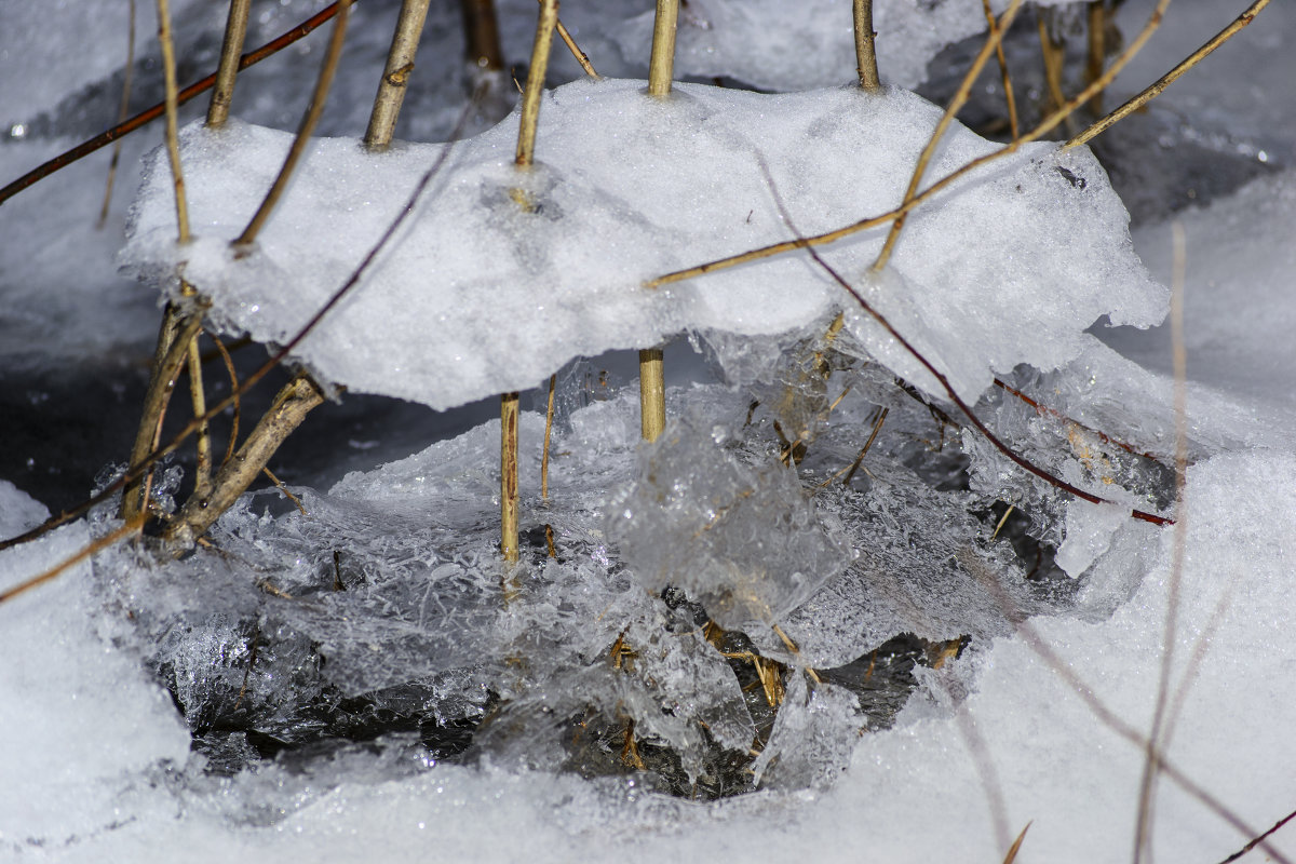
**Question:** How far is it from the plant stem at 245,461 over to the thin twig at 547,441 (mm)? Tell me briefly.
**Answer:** They're about 161 mm apart.

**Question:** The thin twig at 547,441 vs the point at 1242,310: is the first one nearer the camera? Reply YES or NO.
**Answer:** YES

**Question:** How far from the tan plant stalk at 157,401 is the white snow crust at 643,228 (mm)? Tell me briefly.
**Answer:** Close to 212 mm.

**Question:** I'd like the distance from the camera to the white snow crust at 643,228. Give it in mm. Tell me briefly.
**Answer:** Maybe 542 mm.

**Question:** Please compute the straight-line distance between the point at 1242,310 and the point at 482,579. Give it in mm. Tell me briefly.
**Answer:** Looks like 582 mm.

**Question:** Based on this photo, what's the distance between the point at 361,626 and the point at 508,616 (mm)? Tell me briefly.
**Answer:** That's roughly 66 mm.

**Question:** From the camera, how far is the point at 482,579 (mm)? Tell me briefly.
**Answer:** Looks like 597 mm.

